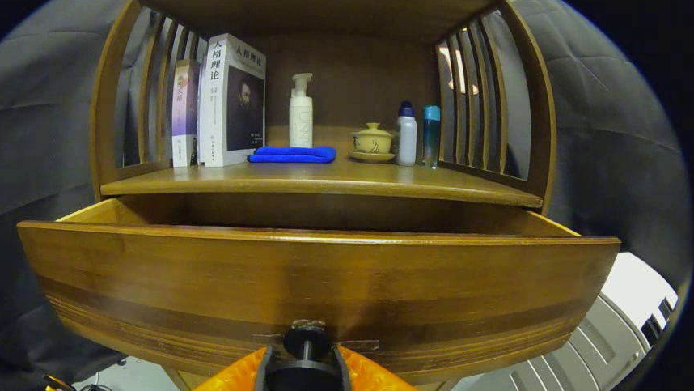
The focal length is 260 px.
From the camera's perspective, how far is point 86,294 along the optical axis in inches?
4.47

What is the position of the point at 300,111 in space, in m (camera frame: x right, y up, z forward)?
(-0.079, 0.181, 0.465)

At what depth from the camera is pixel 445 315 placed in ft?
0.431

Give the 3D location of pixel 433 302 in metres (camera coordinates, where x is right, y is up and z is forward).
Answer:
(0.050, -0.064, 0.129)

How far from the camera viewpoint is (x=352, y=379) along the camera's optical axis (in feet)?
0.282

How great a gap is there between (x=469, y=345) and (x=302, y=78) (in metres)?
0.518

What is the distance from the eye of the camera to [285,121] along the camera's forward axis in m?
0.568

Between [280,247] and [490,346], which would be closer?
[280,247]

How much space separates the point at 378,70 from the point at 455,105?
0.660ft

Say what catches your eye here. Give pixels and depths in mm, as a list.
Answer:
- countertop (327, 178): 265 mm
- cabinet (117, 82): 216 mm
- lidded cup (372, 140): 465 mm
- folded blue cloth (291, 153): 437 mm
- drawer (311, 285): 121 mm
- pump bottle (300, 113): 466 mm

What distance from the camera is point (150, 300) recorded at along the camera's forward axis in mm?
118

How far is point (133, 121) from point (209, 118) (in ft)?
2.177

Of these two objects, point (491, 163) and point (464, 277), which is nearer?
point (464, 277)

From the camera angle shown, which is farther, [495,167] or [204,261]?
[495,167]

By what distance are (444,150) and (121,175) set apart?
601 mm

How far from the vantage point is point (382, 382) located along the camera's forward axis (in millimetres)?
82

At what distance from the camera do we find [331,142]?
59.2 centimetres

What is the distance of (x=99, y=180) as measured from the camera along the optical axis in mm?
218
